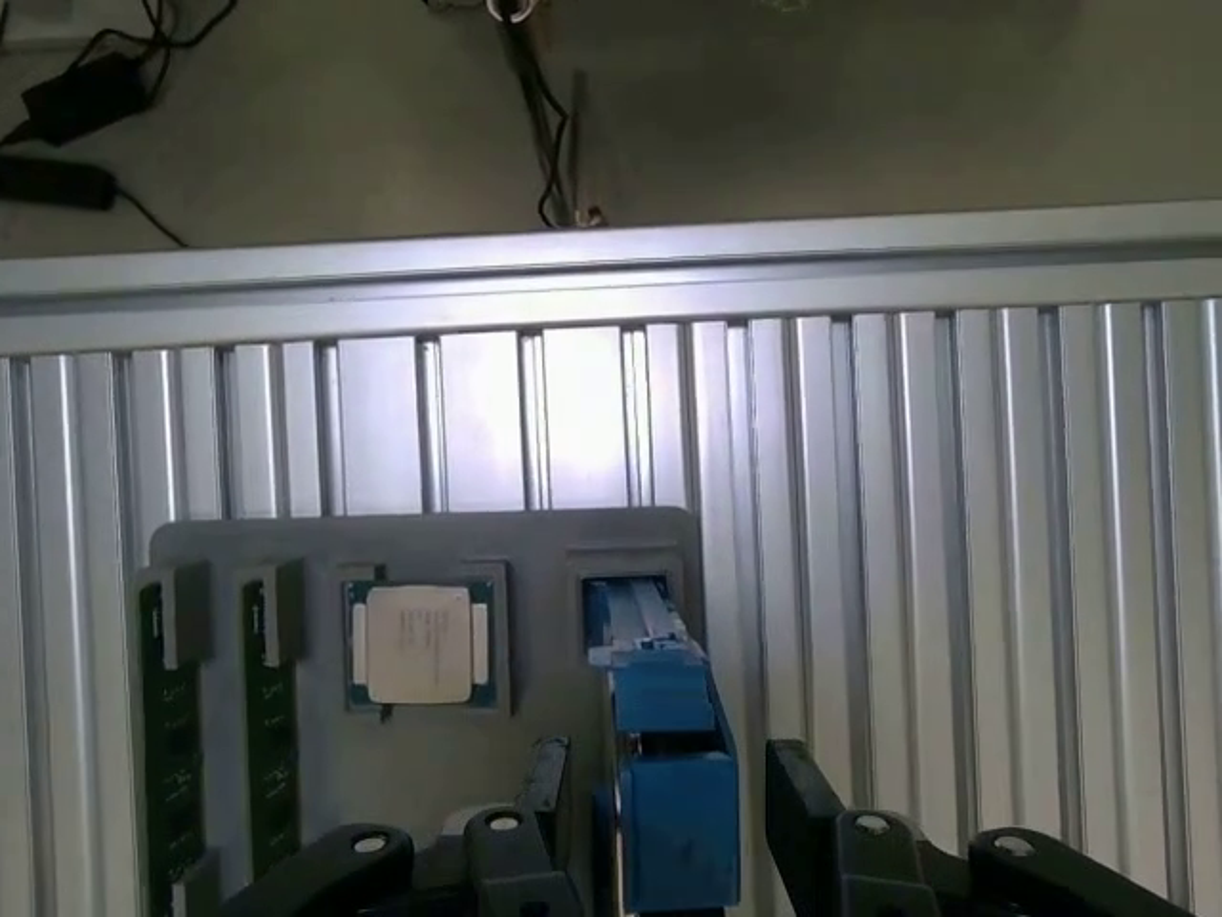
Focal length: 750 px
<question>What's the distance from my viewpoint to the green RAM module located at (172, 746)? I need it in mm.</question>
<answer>262 mm</answer>
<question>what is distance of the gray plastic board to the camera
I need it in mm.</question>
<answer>277 mm</answer>
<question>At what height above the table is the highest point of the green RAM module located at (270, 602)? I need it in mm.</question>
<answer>32 mm</answer>
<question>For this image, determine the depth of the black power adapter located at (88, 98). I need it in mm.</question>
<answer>1122 mm</answer>
